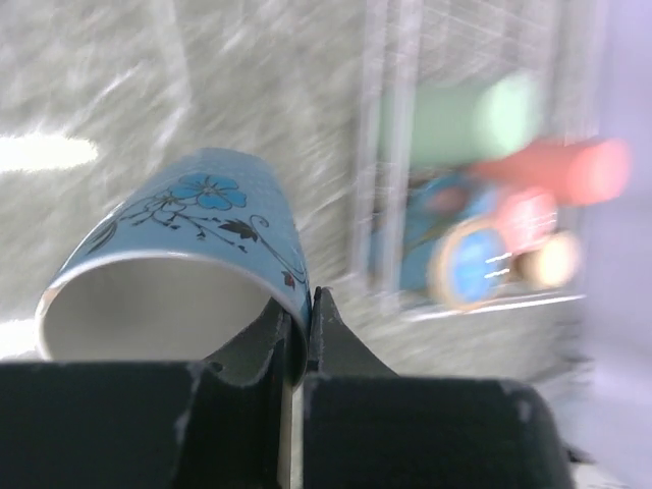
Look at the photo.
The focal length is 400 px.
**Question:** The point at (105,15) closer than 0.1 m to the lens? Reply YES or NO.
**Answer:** NO.

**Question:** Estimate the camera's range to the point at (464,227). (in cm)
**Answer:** Estimated at 33.3 cm.

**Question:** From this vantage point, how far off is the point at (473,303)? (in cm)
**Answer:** It's 34.9 cm away.

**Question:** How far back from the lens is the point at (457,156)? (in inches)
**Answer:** Approximately 13.2 in.

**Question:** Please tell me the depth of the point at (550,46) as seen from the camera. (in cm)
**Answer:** Looks like 59.7 cm.

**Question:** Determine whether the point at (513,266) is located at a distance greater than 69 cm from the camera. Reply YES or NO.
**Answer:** NO.

